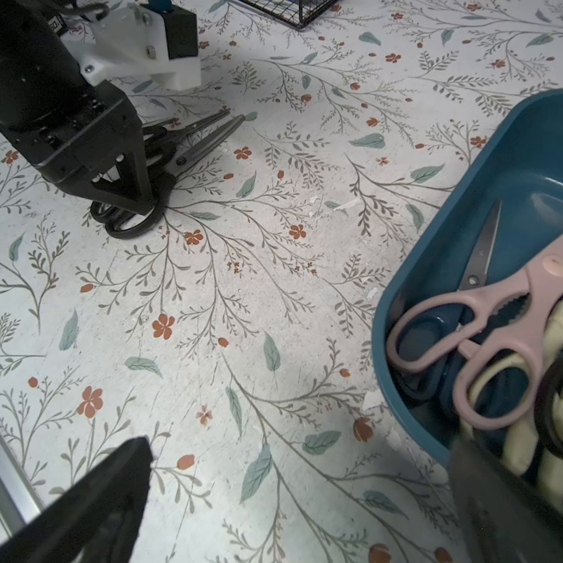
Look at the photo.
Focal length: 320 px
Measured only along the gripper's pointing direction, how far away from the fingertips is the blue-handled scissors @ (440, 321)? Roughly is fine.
11 centimetres

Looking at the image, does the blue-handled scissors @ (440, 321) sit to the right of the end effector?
Yes

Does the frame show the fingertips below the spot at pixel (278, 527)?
No

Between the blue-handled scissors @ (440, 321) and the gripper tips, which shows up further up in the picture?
The blue-handled scissors @ (440, 321)

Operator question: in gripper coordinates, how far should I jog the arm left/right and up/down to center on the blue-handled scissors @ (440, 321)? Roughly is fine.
Right: 9 centimetres / down: 3 centimetres

